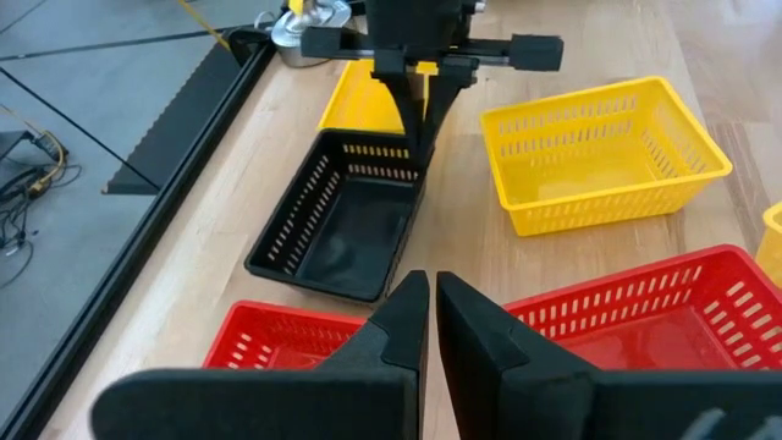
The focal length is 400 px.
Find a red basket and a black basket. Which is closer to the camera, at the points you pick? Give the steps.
Red basket: pixel (682, 313), depth ~ 26.7 cm
Black basket: pixel (330, 245), depth ~ 37.4 cm
Depths: 26.7 < 37.4
Closer to the camera: red basket
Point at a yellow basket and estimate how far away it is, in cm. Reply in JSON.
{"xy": [606, 154], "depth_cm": 36.1}
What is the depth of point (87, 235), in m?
1.771
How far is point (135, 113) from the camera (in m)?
2.254
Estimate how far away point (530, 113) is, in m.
0.345
